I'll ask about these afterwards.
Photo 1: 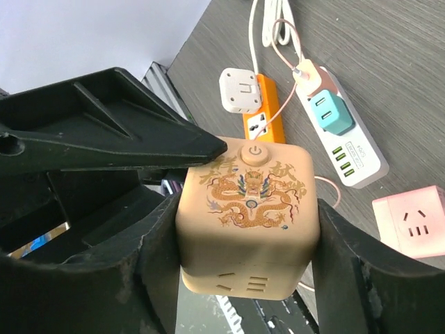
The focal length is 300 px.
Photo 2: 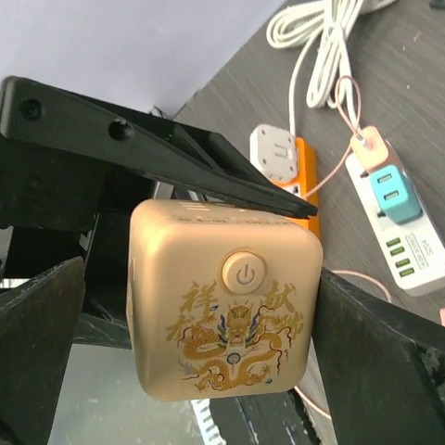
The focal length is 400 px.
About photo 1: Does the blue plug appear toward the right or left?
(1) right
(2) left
1
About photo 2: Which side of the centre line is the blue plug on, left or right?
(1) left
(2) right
2
